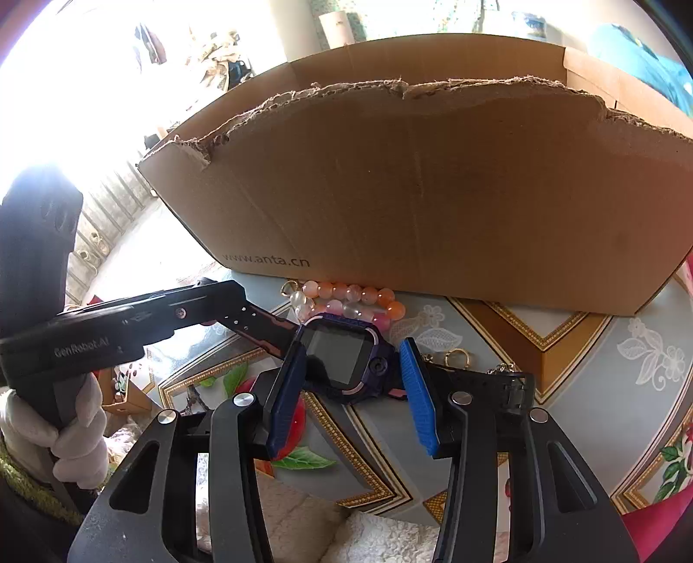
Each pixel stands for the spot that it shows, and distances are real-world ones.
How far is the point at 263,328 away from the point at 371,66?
0.826 ft

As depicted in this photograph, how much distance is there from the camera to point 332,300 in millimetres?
162

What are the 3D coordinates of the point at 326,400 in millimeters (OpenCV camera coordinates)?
(-15, 64, 138)

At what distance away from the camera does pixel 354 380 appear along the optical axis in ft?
0.397

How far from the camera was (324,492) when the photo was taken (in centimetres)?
10.0

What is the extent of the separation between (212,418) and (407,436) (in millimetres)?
91

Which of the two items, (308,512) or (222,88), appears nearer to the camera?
(308,512)

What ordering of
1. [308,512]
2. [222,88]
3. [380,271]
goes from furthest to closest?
[222,88]
[380,271]
[308,512]

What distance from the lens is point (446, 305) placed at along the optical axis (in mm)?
151

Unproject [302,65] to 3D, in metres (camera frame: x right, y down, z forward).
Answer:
(-0.054, -0.232, 0.205)

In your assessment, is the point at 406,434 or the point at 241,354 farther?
the point at 241,354

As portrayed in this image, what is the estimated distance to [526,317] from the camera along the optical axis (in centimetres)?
12.9

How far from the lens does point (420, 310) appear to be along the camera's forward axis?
15.4 centimetres

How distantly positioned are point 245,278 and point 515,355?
0.217m

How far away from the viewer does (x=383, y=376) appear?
124mm

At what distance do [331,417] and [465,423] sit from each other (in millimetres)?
86

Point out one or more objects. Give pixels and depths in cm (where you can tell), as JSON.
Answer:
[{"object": "cardboard box", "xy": [433, 195]}, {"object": "strap", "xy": [264, 325], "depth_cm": 16.1}, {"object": "purple smartwatch", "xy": [342, 354], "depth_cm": 12.9}, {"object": "thin chain", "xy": [501, 367]}, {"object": "gold ring", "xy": [454, 358]}]

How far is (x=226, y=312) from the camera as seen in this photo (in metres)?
0.160
